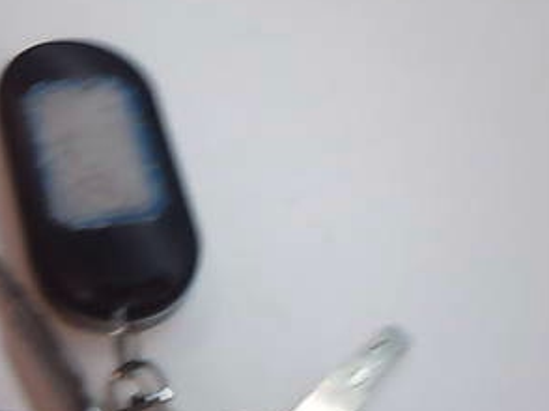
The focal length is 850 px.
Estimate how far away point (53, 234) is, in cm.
17.1
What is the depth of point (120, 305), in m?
0.171
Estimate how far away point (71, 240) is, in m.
0.171
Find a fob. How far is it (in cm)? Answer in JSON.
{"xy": [103, 206], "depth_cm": 17.7}
